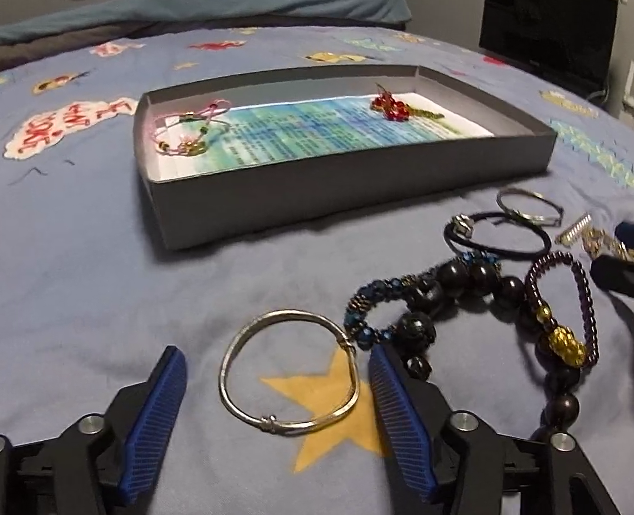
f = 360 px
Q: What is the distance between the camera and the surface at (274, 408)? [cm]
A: 10.2
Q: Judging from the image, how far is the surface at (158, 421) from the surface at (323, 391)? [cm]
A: 5.1
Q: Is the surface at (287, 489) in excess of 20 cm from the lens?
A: No
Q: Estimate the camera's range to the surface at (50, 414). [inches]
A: 3.4
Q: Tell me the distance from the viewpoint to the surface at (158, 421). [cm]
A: 8.3
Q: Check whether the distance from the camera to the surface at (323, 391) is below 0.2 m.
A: Yes
